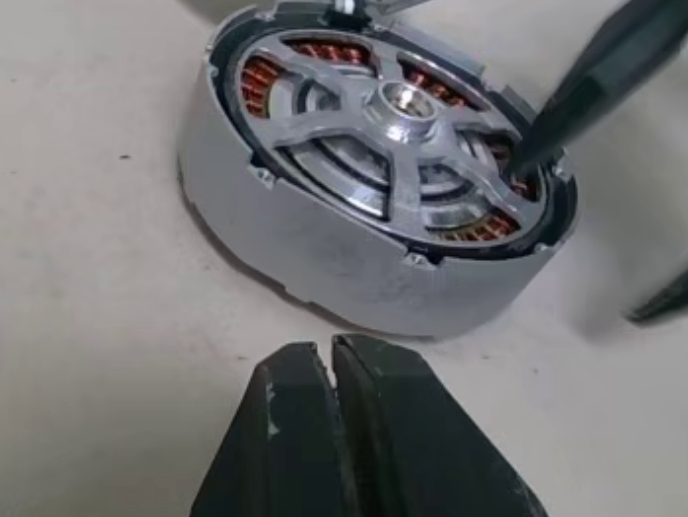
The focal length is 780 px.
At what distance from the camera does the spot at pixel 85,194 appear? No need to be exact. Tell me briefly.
From the lens, the spot at pixel 85,194 is about 15 cm away.

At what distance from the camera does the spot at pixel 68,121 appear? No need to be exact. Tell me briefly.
From the lens, the spot at pixel 68,121 is about 16 cm away.

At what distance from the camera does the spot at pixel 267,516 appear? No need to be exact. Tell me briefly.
From the lens, the spot at pixel 267,516 is about 6 cm away.

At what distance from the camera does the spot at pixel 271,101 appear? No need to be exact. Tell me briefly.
From the lens, the spot at pixel 271,101 is about 16 cm away.

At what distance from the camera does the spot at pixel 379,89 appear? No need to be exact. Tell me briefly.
From the lens, the spot at pixel 379,89 is about 18 cm away.

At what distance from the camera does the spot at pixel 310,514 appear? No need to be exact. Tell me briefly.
From the lens, the spot at pixel 310,514 is about 7 cm away.

